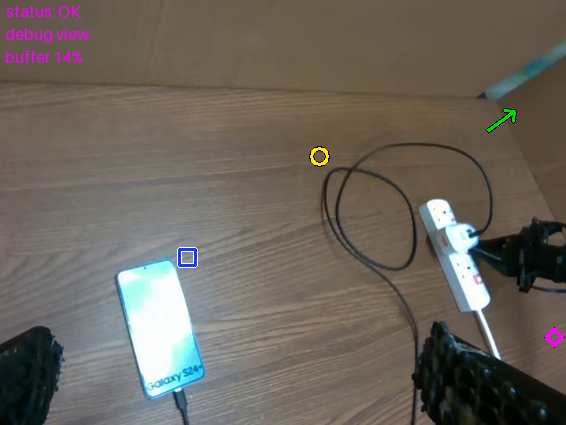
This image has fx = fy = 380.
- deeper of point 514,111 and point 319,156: point 514,111
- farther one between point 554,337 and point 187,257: point 554,337
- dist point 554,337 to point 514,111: 54.6cm
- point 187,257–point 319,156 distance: 31.2cm
